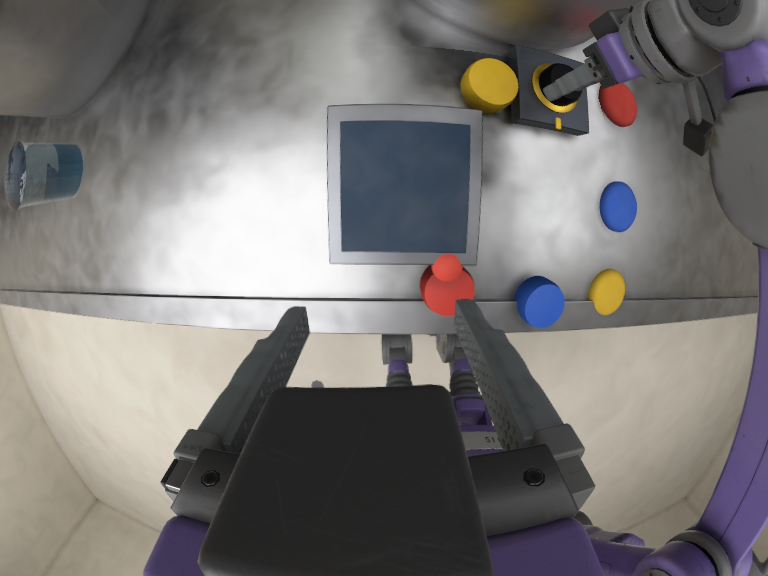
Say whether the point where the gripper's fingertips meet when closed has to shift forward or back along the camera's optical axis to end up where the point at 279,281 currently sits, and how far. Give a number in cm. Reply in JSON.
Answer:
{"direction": "forward", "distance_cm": 24.7}

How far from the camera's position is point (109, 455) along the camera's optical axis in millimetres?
1856

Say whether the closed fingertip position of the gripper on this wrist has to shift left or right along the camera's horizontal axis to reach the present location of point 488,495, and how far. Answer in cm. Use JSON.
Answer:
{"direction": "right", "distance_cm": 2.1}

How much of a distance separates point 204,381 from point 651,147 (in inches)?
78.94

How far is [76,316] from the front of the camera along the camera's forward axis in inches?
54.94

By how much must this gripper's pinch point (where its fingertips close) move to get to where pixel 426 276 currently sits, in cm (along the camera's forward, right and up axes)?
(21.6, 5.5, 3.0)

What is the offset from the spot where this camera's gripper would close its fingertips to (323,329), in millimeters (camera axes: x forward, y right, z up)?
(255, -83, -42)

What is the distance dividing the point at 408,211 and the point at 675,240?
1.685 ft

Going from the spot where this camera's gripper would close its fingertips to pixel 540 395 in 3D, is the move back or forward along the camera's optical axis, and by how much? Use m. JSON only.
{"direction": "back", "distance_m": 0.083}

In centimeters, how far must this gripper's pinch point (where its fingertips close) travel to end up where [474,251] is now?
20.9

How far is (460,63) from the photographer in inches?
12.71

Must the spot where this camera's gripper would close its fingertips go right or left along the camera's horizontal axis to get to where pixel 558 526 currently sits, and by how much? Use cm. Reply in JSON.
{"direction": "right", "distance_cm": 3.2}

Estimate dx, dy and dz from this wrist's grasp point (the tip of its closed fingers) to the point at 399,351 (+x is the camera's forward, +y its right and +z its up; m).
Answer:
(0.720, 0.047, -0.170)

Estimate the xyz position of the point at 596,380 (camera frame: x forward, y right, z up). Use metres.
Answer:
(1.462, 1.252, -0.545)

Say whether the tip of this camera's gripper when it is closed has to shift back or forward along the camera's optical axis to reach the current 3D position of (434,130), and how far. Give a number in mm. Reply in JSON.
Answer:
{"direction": "forward", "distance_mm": 127}

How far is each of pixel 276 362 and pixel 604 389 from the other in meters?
2.04

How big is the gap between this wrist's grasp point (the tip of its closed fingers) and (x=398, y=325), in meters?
0.26

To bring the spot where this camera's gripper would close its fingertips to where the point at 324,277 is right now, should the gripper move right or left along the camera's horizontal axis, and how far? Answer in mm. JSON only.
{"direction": "left", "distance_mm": 79}

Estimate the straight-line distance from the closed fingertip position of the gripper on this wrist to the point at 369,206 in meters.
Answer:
0.19

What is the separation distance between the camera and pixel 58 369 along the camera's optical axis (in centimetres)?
156.8
